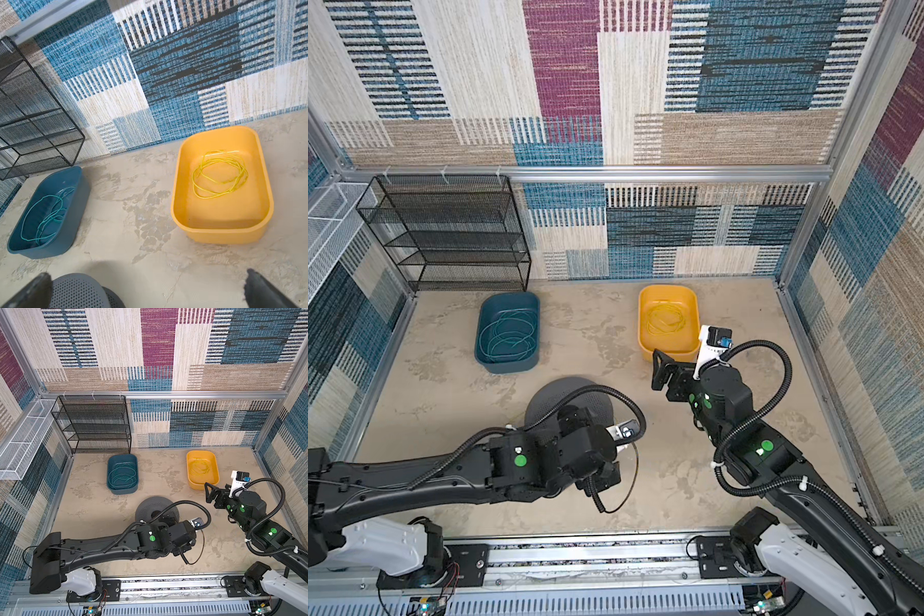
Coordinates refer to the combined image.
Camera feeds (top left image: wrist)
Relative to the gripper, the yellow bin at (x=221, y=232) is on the right.
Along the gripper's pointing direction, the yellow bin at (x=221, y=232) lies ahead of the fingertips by 17.0 cm.
